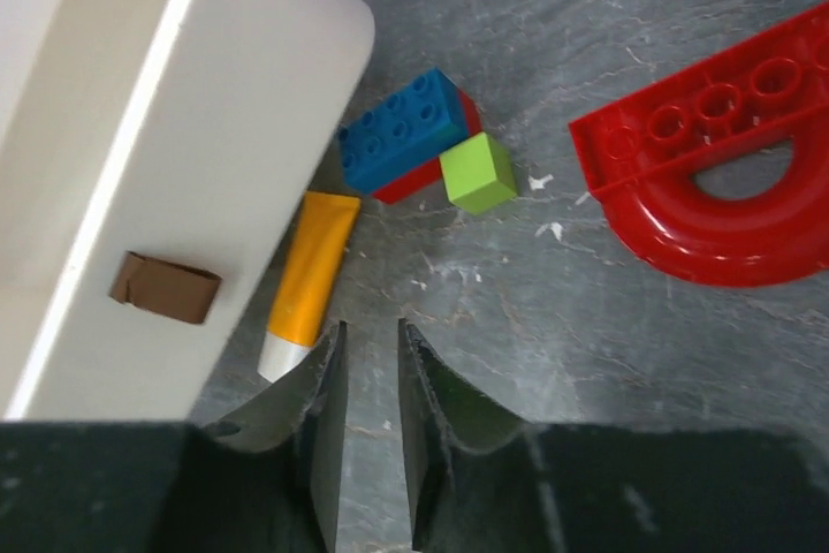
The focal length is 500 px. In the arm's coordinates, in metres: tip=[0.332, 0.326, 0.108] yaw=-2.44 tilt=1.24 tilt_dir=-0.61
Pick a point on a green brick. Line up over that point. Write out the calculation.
Green brick: at (476, 166)
Where the gripper would land: (503, 360)
Gap right in the picture ≈ 0.005 m, ignoring height (the point only appears left of the landing spot because of the viewpoint)
Gap up in the picture ≈ 0.083 m
Picture right, in the arm's axes = (cos(yaw), sin(yaw)) = (cos(-2.44), sin(-2.44)) = (-0.764, -0.645)
Picture up, in the arm's axes = (-sin(yaw), cos(yaw)) = (0.645, -0.764)
Move = gap right · picture right + gap up · picture up = 0.005 · (-0.764, -0.645) + 0.083 · (0.645, -0.764) = (0.050, -0.067) m
New position = tip + move = (0.332, 0.326) + (0.050, -0.067) = (0.382, 0.259) m
Length of the move = √(0.050² + (-0.067)²) = 0.084 m
Lined up to begin with (within 0.02 m)? 0.084 ≥ 0.02, so no
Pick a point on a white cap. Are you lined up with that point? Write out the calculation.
White cap: at (283, 354)
Where the gripper would land: (503, 360)
Gap right in the picture ≈ -0.128 m
Gap up in the picture ≈ 0.011 m
Picture right, in the arm's axes = (cos(yaw), sin(yaw)) = (cos(-2.44), sin(-2.44)) = (-0.764, -0.645)
Picture up, in the arm's axes = (-sin(yaw), cos(yaw)) = (0.645, -0.764)
Move = gap right · picture right + gap up · picture up = -0.128 · (-0.764, -0.645) + 0.011 · (0.645, -0.764) = (0.105, 0.074) m
New position = tip + move = (0.332, 0.326) + (0.105, 0.074) = (0.437, 0.400) m
Length of the move = √(0.105² + 0.074²) = 0.128 m
Lined up (within 0.02 m)? 0.128 ≥ 0.02, so no
